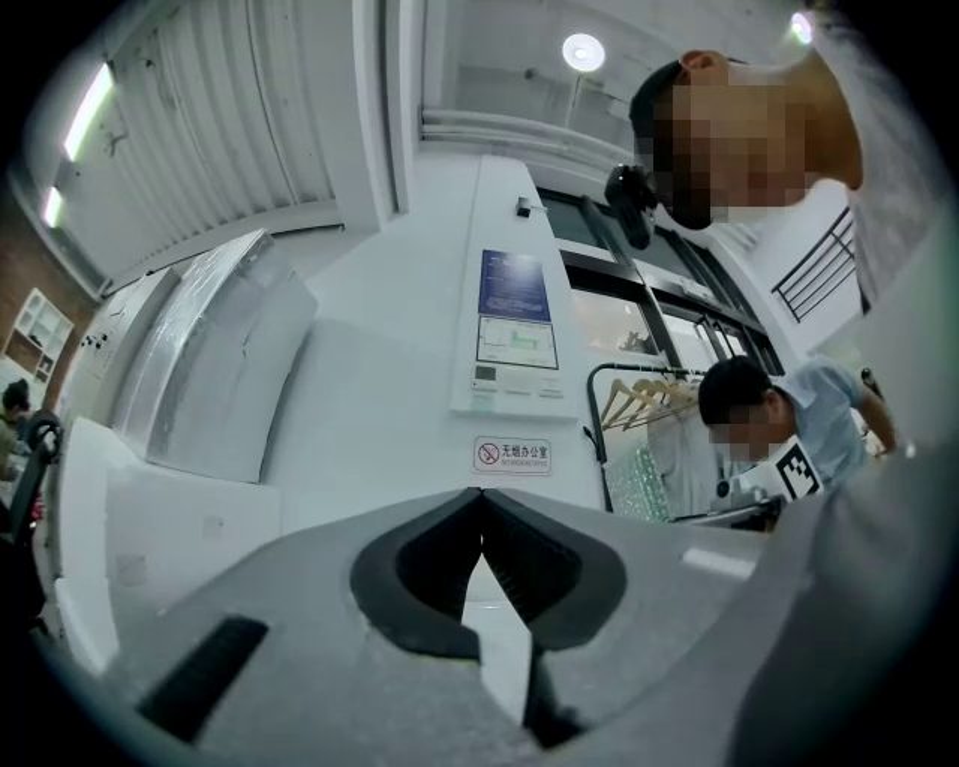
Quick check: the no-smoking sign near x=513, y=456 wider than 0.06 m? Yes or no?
yes

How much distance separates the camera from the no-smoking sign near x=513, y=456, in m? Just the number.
0.685

